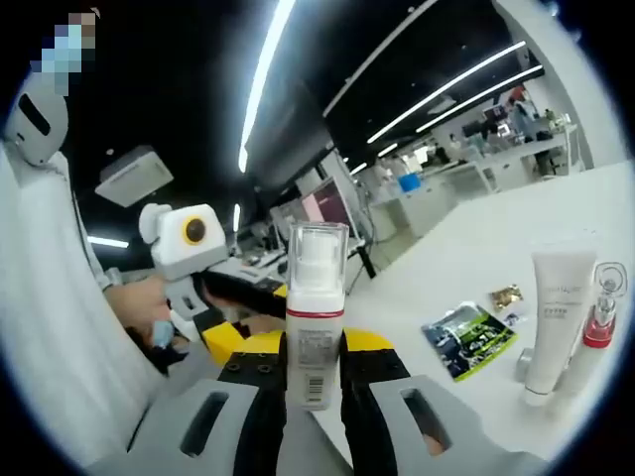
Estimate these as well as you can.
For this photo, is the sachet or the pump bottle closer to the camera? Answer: the pump bottle
